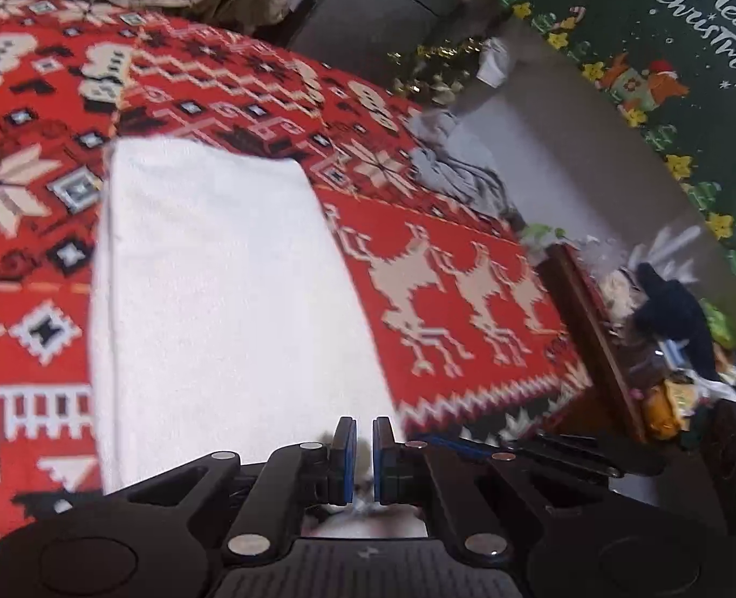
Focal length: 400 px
Can you tell me whether point (582, 213) or point (224, 106) is closer to the camera?
Answer: point (224, 106)
Is point (682, 246) at a shallower depth than point (285, 58)? (Y/N)
Answer: N
Quick one: how much further out is point (351, 222) than point (202, 318)? [cm]
Answer: 18.2
Estimate, in the real 3D scene, the distance from point (682, 246) to point (285, 58). [cm]
Answer: 93.7
distance from camera to point (508, 409)? [cm]
Answer: 33.2
how far between point (202, 318) and point (224, 106)
[cm]
Answer: 26.7
